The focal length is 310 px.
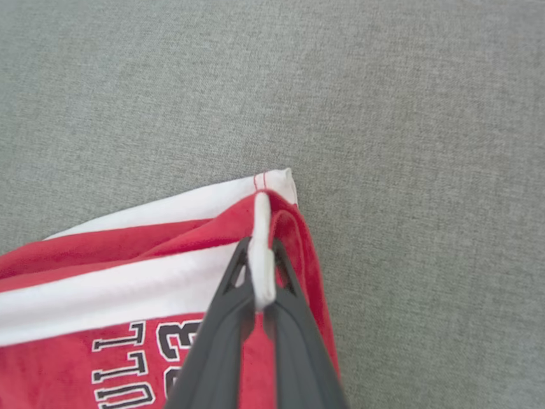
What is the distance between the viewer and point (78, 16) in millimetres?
177

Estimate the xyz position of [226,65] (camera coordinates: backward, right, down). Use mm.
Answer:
(-154, -23, -69)

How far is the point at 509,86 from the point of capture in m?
0.130

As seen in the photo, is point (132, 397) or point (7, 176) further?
point (7, 176)

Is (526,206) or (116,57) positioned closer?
(526,206)

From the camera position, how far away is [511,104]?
0.424 feet

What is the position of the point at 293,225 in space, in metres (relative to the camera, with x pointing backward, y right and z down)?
(-0.118, 0.008, 0.008)

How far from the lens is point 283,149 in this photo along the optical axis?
143 mm

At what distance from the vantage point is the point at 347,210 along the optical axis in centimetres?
13.6

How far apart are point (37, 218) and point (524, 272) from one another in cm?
23.2

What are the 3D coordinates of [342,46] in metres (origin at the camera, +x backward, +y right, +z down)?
(-0.145, 0.032, -0.073)

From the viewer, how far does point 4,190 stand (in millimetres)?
175

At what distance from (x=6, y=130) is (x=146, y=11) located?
10.9 centimetres

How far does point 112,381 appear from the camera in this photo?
0.129 meters

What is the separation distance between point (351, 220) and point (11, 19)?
0.242 metres

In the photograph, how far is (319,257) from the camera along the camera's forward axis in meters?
0.137

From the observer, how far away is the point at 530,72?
13.0 cm

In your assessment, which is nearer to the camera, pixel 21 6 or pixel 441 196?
pixel 441 196

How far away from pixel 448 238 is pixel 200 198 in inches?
4.20

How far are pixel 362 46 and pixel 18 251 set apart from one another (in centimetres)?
19.1

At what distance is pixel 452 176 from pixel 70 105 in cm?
19.5
